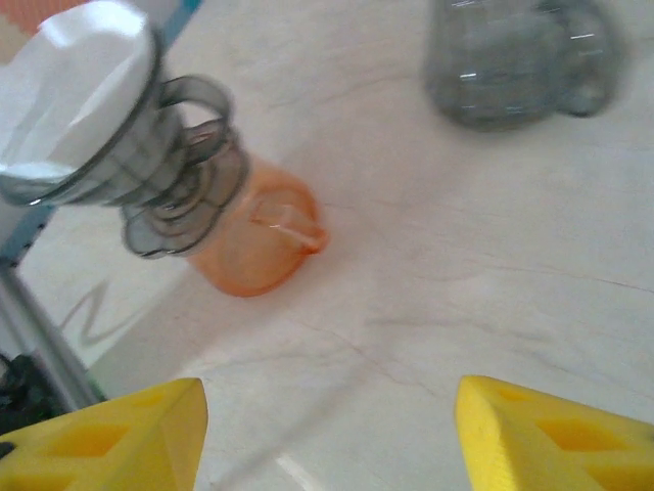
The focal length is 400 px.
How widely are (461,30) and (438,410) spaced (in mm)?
208

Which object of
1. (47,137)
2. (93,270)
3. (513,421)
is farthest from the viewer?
(93,270)

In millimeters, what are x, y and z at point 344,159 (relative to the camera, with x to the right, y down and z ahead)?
(18, -69, 316)

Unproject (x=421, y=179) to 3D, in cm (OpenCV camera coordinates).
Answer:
(6.9, -4.7, 27.9)

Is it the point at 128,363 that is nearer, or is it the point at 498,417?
the point at 498,417

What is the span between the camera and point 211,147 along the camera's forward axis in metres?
0.20

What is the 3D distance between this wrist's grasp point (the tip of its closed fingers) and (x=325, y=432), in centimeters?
17.0

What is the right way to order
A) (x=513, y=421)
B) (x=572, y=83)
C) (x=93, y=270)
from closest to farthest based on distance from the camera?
(x=513, y=421) < (x=572, y=83) < (x=93, y=270)

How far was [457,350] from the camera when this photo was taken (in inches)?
8.99

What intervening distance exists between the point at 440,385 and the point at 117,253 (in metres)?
0.33

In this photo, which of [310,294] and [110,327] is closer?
[310,294]

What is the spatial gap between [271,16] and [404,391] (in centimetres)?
40.3

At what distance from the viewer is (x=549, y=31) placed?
8.03 inches

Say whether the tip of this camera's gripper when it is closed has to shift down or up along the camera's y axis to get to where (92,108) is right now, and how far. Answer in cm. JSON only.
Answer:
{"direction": "up", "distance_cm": 8.8}

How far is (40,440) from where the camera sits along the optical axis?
0.07m

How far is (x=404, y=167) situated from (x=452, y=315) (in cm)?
11.2

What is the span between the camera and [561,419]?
7.0 centimetres

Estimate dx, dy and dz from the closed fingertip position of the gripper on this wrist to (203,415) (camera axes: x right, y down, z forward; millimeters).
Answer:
(-29, 4, 0)

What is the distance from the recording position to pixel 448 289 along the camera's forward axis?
0.799 ft

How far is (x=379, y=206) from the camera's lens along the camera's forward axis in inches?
11.28

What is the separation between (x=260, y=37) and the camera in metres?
0.43

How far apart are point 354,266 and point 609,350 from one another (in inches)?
5.89

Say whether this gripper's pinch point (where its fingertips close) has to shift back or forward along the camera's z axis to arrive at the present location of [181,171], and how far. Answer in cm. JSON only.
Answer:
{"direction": "forward", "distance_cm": 11.8}

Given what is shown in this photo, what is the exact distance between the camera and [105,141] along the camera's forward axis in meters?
0.16

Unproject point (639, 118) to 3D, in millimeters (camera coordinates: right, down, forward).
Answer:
(184, -75, 231)

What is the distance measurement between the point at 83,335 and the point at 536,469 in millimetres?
411

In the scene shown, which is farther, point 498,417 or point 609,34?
point 609,34
